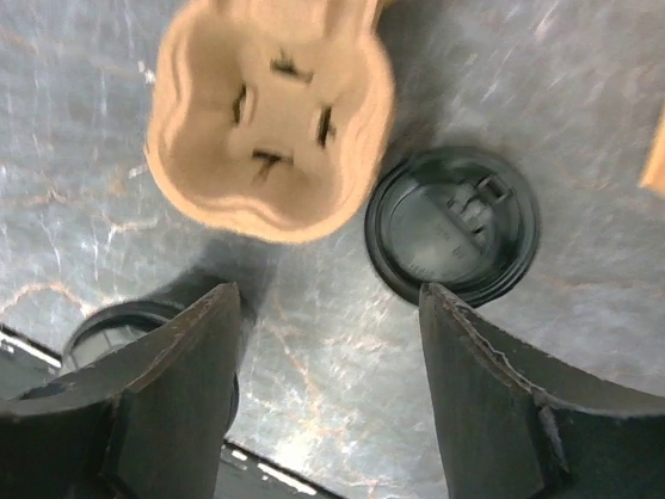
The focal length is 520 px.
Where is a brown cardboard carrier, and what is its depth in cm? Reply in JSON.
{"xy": [271, 117], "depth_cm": 26.8}
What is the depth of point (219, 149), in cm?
26.3
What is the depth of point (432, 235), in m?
0.29
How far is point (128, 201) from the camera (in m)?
0.33
